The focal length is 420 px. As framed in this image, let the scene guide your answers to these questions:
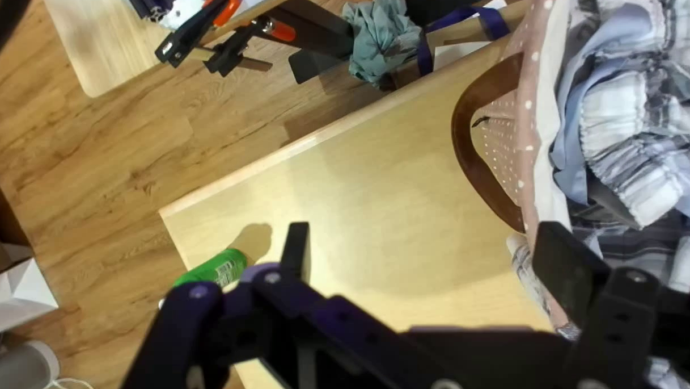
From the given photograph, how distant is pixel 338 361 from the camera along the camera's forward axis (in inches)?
3.31

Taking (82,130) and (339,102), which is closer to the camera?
(339,102)

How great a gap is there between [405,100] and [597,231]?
420 mm

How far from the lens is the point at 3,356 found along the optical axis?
1764 mm

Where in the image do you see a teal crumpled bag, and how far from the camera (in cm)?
[381, 37], 94.8 cm

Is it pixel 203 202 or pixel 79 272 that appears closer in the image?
pixel 203 202

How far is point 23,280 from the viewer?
1711mm

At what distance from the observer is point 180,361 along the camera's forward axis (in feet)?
0.276

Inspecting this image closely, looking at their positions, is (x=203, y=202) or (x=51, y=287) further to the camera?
(x=51, y=287)

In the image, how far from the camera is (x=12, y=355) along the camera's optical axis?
5.836 feet

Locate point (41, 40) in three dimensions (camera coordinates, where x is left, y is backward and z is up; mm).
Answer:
(1118, -1542, 566)

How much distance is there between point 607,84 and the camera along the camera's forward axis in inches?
11.16

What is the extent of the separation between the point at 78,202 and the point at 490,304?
1608 mm

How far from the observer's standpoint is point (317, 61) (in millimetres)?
1107

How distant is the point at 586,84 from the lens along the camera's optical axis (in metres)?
0.280

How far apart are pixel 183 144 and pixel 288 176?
0.776m

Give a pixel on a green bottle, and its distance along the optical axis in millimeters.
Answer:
(220,269), 777 millimeters

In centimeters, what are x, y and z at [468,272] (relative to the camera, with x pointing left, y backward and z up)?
(-21.6, -72.8, -13.7)

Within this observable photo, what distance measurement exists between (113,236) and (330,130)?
4.146ft
